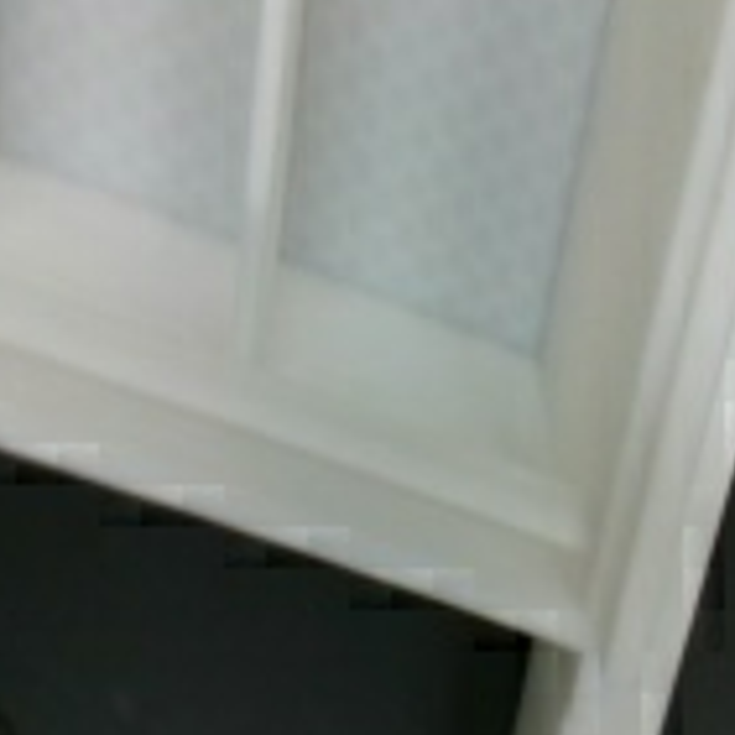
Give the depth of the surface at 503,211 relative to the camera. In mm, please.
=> 179 millimetres
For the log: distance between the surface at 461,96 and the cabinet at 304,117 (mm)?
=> 33 millimetres
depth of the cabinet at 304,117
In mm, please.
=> 176 millimetres
